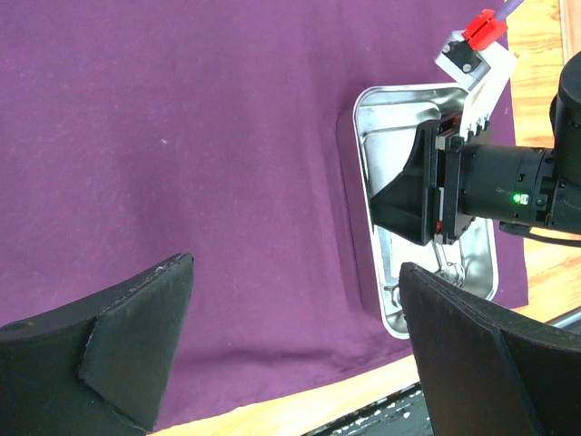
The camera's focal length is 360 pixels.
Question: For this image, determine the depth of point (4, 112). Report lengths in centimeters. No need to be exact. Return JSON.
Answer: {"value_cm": 25}

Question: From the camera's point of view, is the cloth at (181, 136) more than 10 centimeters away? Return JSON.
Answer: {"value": true}

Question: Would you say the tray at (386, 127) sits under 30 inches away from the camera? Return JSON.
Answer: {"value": true}

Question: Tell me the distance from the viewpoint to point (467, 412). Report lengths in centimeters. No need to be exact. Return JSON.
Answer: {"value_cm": 9}

